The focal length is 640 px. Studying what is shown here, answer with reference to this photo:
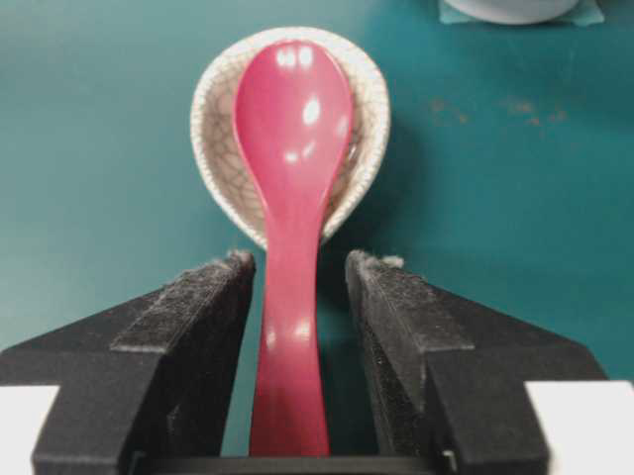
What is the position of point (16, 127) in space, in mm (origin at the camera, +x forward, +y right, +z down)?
(240, -111, -45)

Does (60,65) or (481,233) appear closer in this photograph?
(481,233)

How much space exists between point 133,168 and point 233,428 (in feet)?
0.331

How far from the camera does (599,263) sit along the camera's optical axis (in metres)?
0.203

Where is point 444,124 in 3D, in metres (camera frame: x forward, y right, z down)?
(0.236, 0.048, -0.045)

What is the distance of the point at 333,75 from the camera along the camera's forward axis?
0.207 m

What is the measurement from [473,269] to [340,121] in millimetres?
63

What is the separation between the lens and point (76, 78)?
253mm

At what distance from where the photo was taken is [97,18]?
0.274m

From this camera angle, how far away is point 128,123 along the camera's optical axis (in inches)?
9.45

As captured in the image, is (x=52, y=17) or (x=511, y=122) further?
(x=52, y=17)

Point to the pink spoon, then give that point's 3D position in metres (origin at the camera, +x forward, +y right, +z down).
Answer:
[289, 198], at (0.186, -0.007, -0.014)

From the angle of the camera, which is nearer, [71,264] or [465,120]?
[71,264]

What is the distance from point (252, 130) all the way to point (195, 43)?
8.0 cm

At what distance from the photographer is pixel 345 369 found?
18.6 centimetres

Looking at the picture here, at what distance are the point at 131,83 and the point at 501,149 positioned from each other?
0.143m

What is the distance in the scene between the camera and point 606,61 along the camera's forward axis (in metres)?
0.253

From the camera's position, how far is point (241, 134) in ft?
0.669
